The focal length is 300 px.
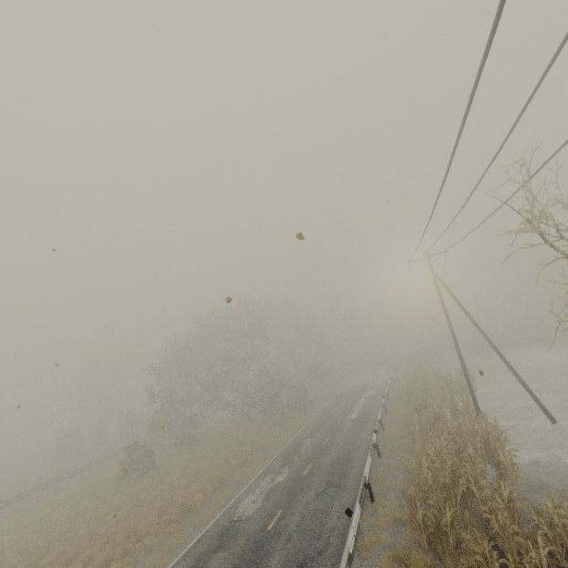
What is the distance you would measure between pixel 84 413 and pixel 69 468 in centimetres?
2576

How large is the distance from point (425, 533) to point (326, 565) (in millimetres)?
3575

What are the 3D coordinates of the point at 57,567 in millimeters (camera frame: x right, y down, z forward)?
(-10681, 13470, 13888)

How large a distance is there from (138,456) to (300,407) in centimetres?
1760

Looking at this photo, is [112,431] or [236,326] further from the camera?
[112,431]

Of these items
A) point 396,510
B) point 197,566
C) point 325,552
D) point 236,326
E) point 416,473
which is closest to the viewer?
point 325,552

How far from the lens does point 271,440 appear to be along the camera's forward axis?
2671cm

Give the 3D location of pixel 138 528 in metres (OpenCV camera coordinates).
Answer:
(-7.72, 13.12, 15.65)

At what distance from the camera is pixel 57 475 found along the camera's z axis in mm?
31559

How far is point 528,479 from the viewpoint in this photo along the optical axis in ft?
42.7

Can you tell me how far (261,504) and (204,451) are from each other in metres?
14.7

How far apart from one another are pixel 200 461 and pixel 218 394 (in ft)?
27.7

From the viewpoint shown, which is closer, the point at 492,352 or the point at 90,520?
the point at 90,520

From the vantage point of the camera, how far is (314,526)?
12299 millimetres

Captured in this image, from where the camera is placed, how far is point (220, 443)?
96.4 ft

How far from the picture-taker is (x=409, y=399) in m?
25.9

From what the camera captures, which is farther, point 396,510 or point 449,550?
point 396,510

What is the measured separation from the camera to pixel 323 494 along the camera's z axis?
14.8 meters

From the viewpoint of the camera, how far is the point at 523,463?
570 inches

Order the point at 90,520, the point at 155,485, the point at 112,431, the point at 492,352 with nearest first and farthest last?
the point at 90,520
the point at 155,485
the point at 492,352
the point at 112,431
